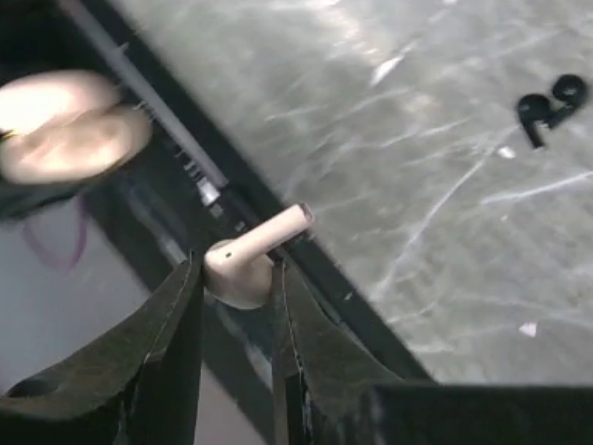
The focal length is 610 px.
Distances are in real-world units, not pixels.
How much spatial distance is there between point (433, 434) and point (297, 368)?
5.4 cm

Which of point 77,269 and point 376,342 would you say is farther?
point 77,269

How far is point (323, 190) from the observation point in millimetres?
414

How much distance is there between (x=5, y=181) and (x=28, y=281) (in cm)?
37.9

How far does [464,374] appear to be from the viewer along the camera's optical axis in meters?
0.400

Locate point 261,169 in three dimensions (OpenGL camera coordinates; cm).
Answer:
(-2.5, 3.8, -43.3)

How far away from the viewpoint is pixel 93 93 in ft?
0.717

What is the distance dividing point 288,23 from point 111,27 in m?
0.160

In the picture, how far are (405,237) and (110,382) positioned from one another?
1.089 ft

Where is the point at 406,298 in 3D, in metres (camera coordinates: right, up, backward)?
(0.072, -0.050, -0.405)

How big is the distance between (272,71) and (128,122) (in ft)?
0.634

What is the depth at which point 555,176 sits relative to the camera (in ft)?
1.126

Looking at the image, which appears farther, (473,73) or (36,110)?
(473,73)

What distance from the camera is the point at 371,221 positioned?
1.322 feet

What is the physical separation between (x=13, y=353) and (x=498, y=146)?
53.7 centimetres

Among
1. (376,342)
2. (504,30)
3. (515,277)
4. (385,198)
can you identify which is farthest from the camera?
(376,342)

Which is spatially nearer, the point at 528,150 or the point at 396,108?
the point at 528,150

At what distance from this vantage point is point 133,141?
23.5 cm

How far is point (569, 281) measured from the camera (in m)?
0.355

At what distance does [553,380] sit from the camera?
37.4 centimetres

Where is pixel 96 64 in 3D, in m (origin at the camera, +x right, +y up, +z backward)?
(-0.163, 0.129, -0.482)

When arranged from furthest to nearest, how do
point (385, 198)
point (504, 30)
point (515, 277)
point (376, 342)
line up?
point (376, 342) > point (385, 198) > point (515, 277) > point (504, 30)

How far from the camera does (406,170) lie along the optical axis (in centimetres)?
38.2
